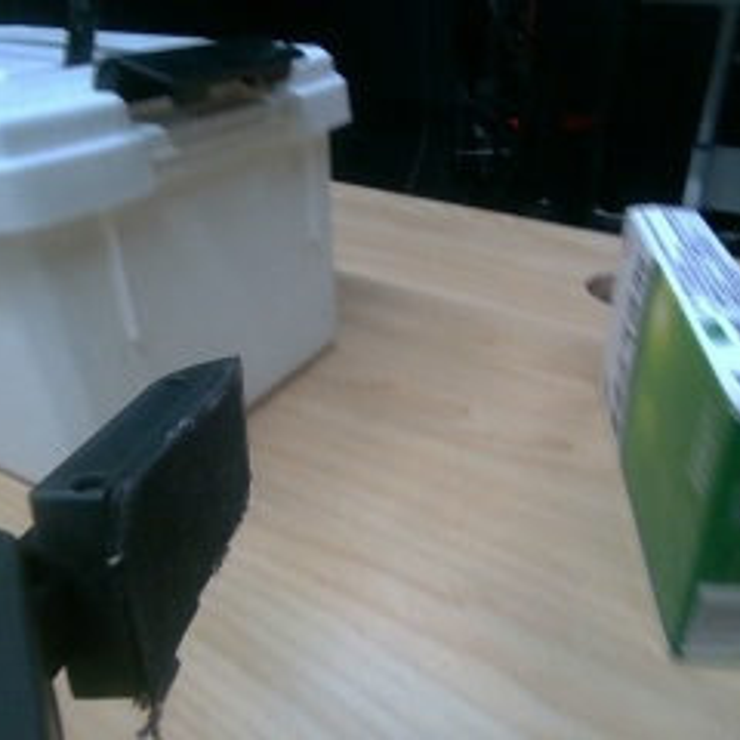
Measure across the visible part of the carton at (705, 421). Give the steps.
True size ~ 14.0 cm
Opposite edges: (690, 660), (717, 238)
Size in pixels = sqrt((717 - 690)**2 + (660 - 238)**2) = 423 px
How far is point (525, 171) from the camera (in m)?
1.807
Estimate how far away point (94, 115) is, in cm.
18.9
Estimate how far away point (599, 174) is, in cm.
170.5
